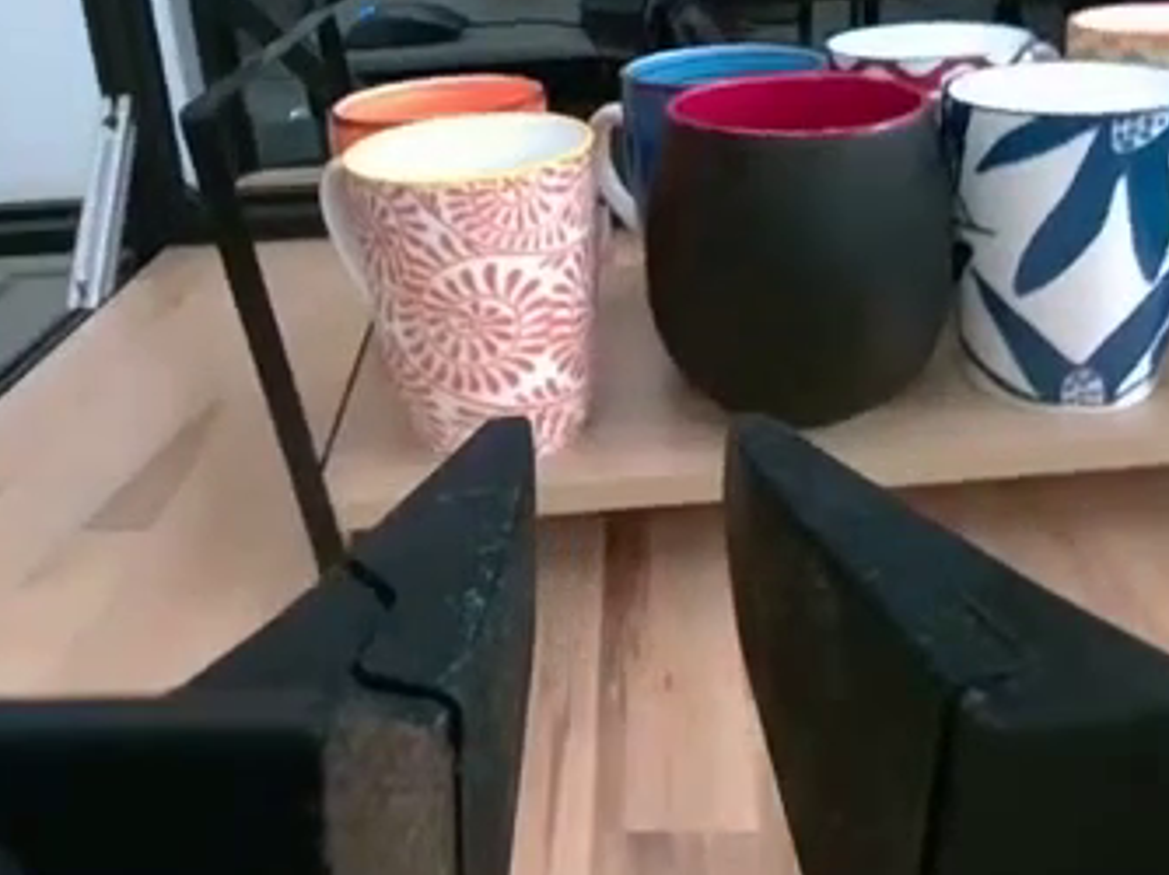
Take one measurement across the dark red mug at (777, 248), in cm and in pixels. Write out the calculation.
True size ≈ 10.0 cm
Edges: (645, 248), (953, 248)
Size in pixels = 953 - 645 = 308 px
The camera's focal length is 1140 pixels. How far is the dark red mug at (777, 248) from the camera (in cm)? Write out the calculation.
Distance = focal length × true size / size in pixels = 1140 × 10.0 / 308 = 37.0 cm
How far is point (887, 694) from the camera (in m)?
0.069
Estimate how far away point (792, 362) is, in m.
0.368
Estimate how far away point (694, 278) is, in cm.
37.3
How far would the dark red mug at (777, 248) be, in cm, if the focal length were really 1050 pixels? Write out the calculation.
Distance = focal length × true size / size in pixels = 1050 × 10.0 / 308 = 34.1 cm
